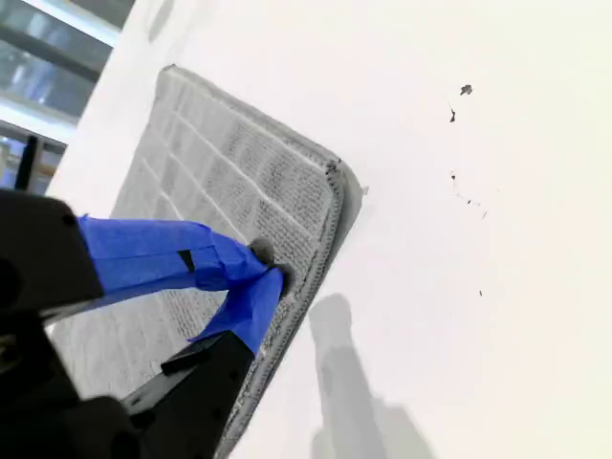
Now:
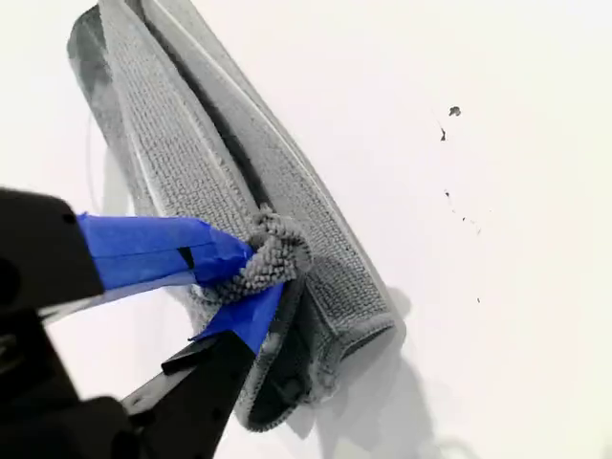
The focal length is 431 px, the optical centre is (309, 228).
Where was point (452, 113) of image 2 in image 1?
[464, 92]
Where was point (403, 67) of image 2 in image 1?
[416, 54]
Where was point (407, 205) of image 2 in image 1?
[410, 193]
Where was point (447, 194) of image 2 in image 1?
[453, 177]
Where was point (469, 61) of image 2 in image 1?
[482, 36]
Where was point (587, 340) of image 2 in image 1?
out of view
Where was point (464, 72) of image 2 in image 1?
[477, 47]
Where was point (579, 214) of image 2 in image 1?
out of view
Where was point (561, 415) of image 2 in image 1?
out of view
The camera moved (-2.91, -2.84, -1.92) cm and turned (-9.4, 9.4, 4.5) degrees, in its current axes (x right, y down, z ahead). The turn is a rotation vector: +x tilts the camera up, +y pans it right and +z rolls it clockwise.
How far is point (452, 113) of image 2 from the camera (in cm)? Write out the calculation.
In image 1: (464, 92)
Lens distortion: small
Corrected for the turn = (464, 92) rotated by (9.4, -9.4, -4.5) degrees = (382, 8)
Disparity in y = 8 - 113 = -105 px
Pixels from centre = 8 - 228 = -220 px
Depth = (focal length * move down - pixels from centre * move ahead) / disparity = (431 * (-2.84) - (-220) * (-1.92)) / (-105) = (-1224.04 - 422.4) / (-105) = -1646.44 / (-105) = 15.7 cm
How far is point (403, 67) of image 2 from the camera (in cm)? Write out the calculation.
In image 1: (416, 54)
Lens distortion: small
Corrected for the turn = (416, 54) rotated by (9.4, -9.4, -4.5) degrees = (332, -35)
Disparity in y = -35 - 67 = -102 px
Pixels from centre = -35 - 228 = -263 px
Depth = (focal length * move down - pixels from centre * move ahead) / disparity = (431 * (-2.84) - (-263) * (-1.92)) / (-102) = (-1224.04 - 504.96) / (-102) = -1729 / (-102) = 17.0 cm
